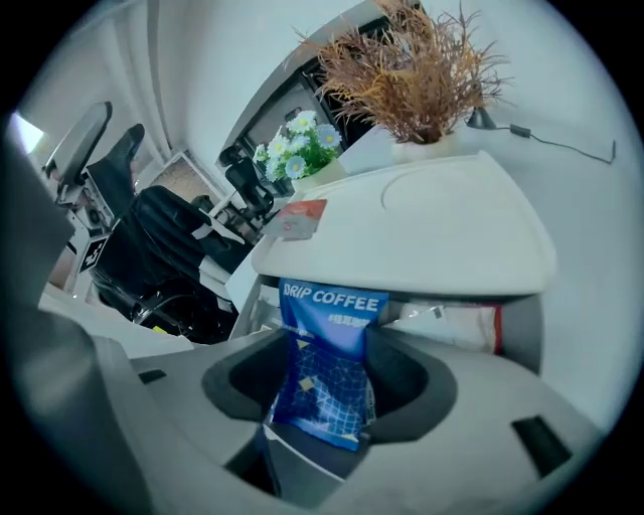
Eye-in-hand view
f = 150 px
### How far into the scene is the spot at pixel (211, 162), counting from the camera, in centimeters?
Roughly 224.6 cm.

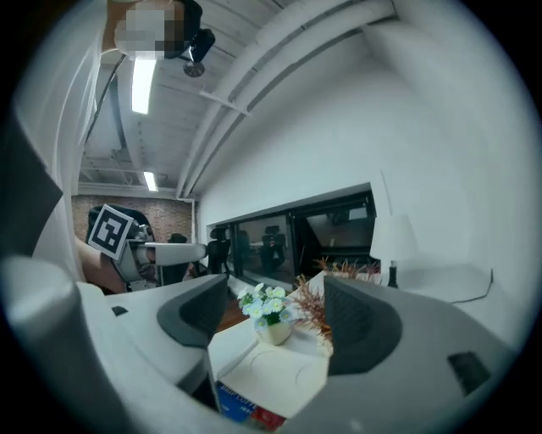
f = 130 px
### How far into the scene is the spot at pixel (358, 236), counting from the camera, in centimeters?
Roughly 111.4 cm.

